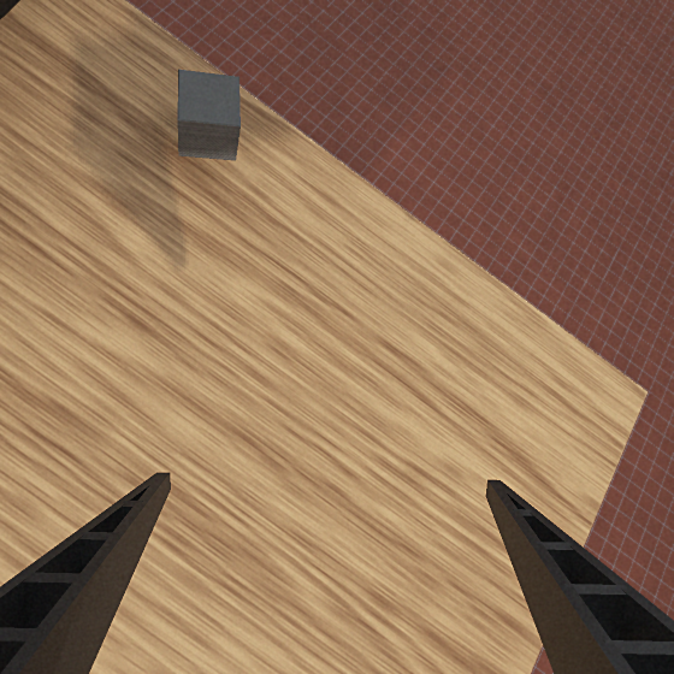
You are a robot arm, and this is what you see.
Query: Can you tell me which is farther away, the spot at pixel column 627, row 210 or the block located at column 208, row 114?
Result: The spot at pixel column 627, row 210.
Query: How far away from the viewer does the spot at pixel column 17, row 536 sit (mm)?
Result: Roughly 222 millimeters.
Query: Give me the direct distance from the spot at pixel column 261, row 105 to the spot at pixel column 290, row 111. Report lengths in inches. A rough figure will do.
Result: Roughly 34 inches.
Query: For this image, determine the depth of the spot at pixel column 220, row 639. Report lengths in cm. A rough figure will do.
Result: Roughly 23 centimeters.
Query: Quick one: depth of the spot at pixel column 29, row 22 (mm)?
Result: Roughly 289 millimeters.
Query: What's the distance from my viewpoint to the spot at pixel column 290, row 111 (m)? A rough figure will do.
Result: Roughly 1.10 meters.
